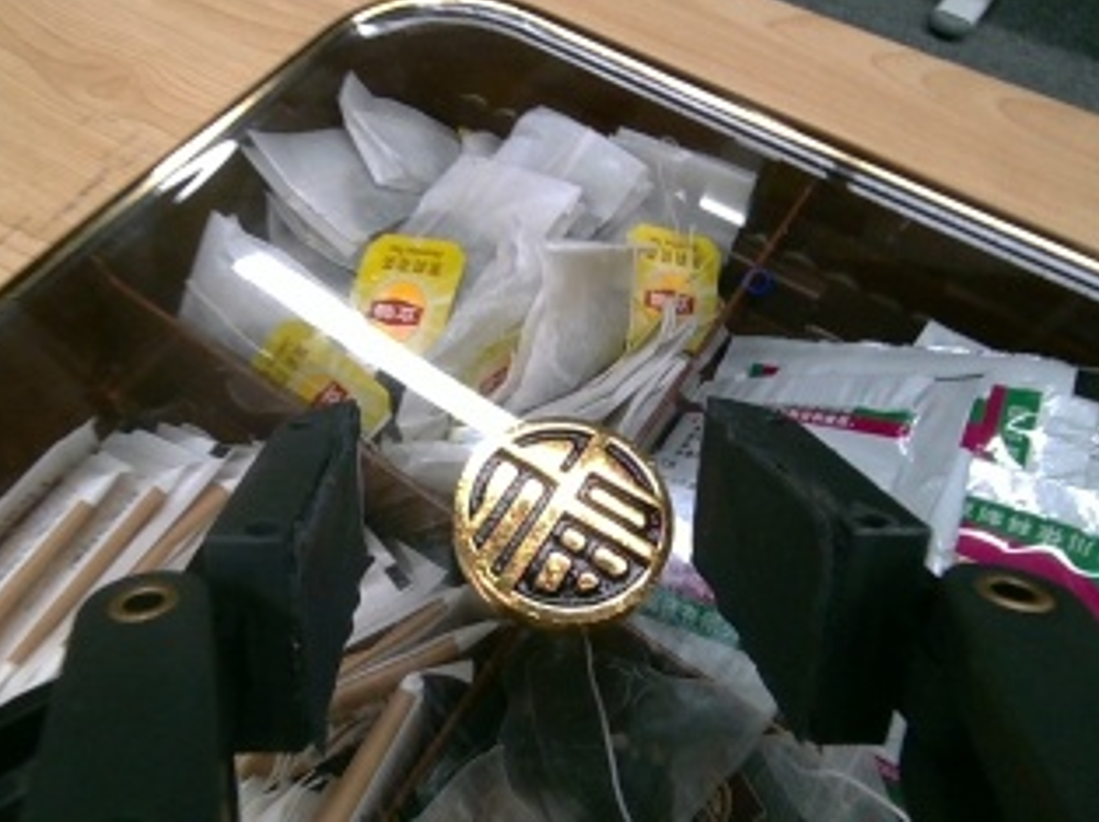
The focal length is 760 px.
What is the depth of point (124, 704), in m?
0.055
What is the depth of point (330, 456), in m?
0.088
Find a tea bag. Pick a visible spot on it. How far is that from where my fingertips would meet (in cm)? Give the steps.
Where the fingertips would meet: at (527, 446), depth ≈ 11.2 cm
Tea bag: at (404, 141), depth ≈ 20.8 cm
Forward = object depth − fingertip depth = 20.8 − 11.2 = 9.6 cm
Right of the fingertips ≈ -2.6 cm
Down from the fingertips ≈ -7.8 cm
Distance = √(forward² + right² + down²) = √(9.6² + (-2.6)² + (-7.8)²) = 12.6 cm
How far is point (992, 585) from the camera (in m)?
0.067
